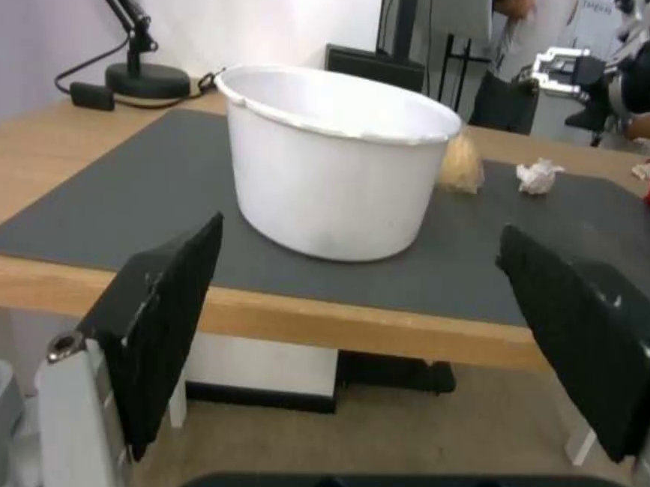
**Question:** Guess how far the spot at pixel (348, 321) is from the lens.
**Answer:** It's about 26.2 centimetres away.

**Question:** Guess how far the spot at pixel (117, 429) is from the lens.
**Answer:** It's about 7.5 centimetres away.

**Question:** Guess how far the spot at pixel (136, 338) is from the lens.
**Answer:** It's about 7.7 centimetres away.

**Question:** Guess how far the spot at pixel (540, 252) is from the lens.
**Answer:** It's about 10.6 centimetres away.

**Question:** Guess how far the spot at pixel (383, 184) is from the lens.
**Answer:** It's about 27.6 centimetres away.

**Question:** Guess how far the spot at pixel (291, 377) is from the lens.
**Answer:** It's about 116.3 centimetres away.

